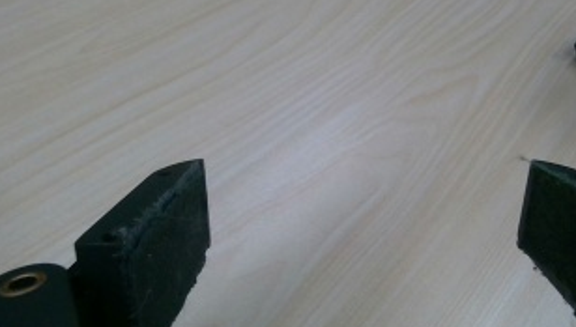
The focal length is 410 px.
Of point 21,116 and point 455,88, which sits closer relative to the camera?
point 21,116

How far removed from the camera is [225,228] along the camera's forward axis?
0.700 ft

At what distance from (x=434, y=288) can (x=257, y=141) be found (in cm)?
12.8

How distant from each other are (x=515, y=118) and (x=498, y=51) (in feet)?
0.22

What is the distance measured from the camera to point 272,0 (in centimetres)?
30.9

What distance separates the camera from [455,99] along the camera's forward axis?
274mm

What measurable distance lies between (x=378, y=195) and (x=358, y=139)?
0.129ft

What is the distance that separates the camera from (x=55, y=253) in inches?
7.94

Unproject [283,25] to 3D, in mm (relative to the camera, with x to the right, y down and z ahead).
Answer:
(-3, -101, 296)

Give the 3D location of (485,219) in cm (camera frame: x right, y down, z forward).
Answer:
(11.6, 3.3, 22.8)

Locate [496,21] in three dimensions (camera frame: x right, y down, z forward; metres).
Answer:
(0.177, -0.120, 0.325)

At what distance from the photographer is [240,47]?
0.920 feet

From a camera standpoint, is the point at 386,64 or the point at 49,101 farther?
the point at 386,64

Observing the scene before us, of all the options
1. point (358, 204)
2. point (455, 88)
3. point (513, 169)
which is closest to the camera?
point (358, 204)

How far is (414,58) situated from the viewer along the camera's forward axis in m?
0.29

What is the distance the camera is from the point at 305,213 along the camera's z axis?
0.725 ft

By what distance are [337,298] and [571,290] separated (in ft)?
0.44

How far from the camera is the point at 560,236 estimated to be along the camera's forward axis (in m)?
0.08

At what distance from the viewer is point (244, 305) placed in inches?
7.68

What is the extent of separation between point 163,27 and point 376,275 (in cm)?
21.4

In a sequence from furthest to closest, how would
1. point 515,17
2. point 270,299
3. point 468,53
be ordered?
point 515,17, point 468,53, point 270,299

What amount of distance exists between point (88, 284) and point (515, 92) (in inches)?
11.92
